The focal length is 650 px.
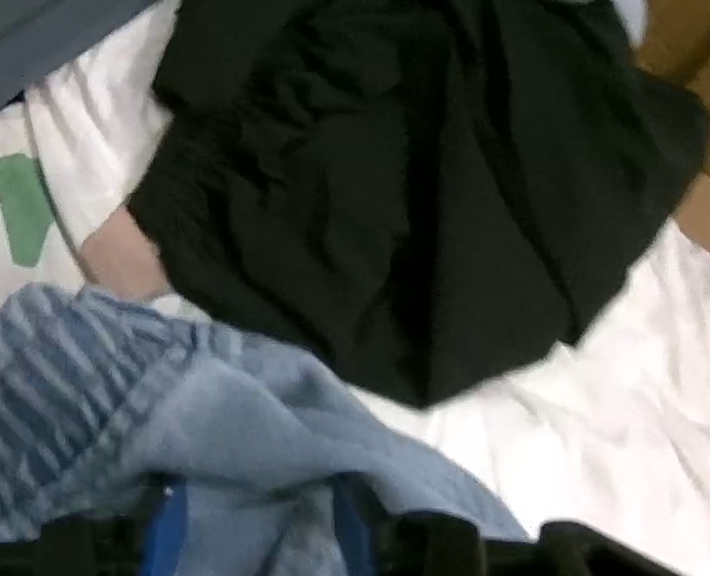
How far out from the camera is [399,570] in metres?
0.102

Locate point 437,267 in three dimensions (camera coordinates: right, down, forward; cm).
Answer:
(3.7, -0.9, 28.7)

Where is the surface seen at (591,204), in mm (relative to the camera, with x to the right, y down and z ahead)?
(115, -41, 296)

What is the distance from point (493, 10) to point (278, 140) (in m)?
0.127

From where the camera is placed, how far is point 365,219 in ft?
0.953

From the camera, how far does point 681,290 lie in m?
0.444

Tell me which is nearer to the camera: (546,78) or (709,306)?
(546,78)

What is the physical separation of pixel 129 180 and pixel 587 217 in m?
0.224

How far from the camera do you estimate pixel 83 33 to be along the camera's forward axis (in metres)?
0.262

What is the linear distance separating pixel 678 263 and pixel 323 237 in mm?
322

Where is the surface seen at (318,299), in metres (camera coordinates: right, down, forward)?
(-0.016, 0.005, 0.280)

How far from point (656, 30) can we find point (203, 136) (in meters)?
0.359

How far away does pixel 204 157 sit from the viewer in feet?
0.934

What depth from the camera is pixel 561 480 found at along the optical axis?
319mm

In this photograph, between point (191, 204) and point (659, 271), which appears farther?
point (659, 271)

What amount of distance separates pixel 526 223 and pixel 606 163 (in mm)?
55

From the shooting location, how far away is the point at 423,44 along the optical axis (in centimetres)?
30.2

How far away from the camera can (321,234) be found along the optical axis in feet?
0.938

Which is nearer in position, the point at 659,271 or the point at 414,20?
the point at 414,20

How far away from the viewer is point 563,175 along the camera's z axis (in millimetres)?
293

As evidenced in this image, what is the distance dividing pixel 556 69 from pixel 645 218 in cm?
8.6
